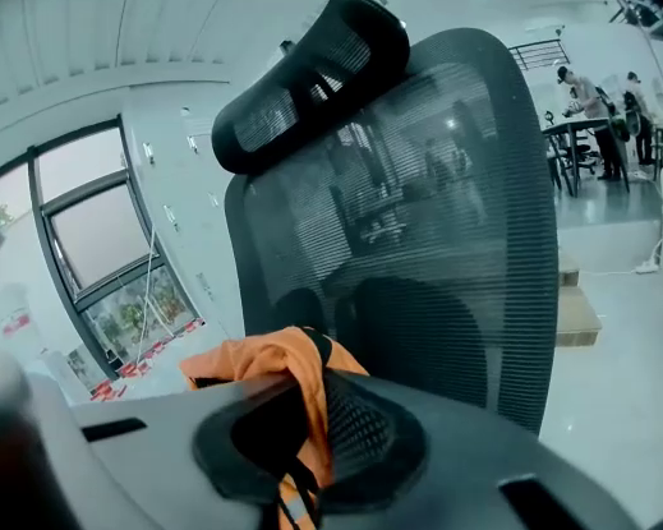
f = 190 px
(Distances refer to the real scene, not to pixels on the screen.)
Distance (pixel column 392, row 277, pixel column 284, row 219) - 18.5 centimeters.
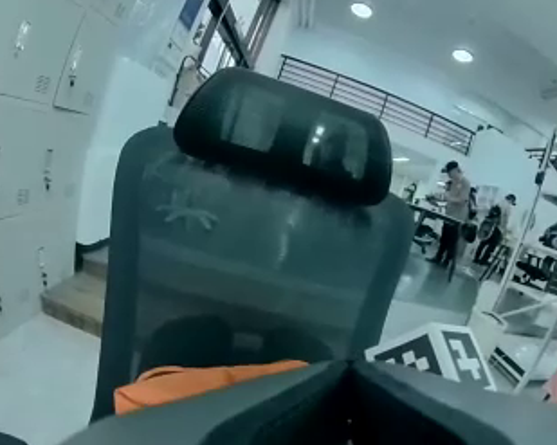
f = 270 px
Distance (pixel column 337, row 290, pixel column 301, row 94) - 34.5 centimeters.
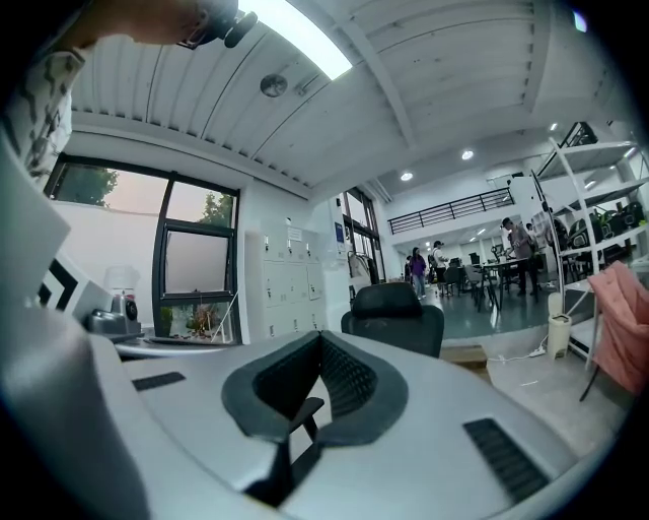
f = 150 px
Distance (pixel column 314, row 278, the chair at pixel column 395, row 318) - 130.2 centimeters.
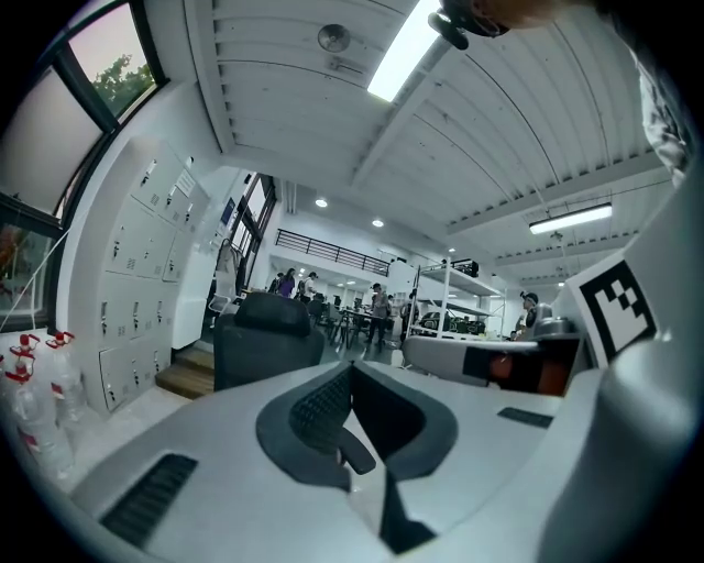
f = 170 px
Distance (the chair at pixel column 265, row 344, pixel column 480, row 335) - 301.4 centimeters.
